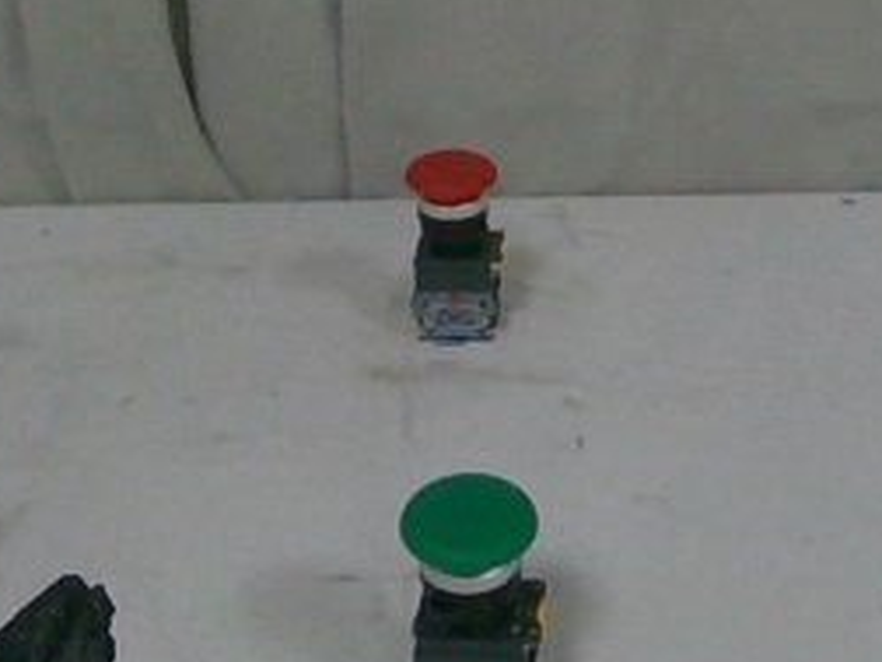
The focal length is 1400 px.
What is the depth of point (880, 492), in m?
0.508
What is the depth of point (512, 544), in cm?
37.5
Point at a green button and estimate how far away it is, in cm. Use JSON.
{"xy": [470, 600], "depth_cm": 38.3}
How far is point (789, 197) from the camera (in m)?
0.697
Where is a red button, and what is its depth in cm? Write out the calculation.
Pixel: (449, 246)
Opposite edges: (453, 148), (458, 341)
Apparent size = √((458 - 453)² + (341 - 148)²) = 193 px
True size ≈ 8.1 cm
Depth = focal length · true size / apparent size = 1400 · 8.1 / 193 = 58.8 cm
